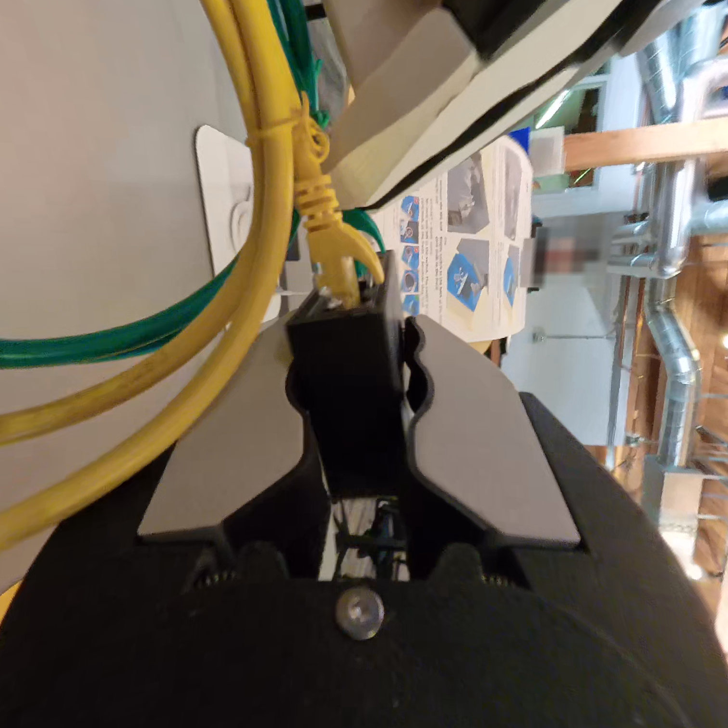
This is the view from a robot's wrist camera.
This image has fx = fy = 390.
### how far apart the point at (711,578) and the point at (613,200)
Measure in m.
I get 3.577 m.

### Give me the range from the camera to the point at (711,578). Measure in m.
3.661 m or so.

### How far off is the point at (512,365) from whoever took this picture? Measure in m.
Around 4.763 m.

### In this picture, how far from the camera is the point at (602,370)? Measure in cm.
Estimated at 458.4 cm.

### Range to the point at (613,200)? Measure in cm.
About 360.2 cm from the camera.

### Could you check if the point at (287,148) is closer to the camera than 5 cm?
No

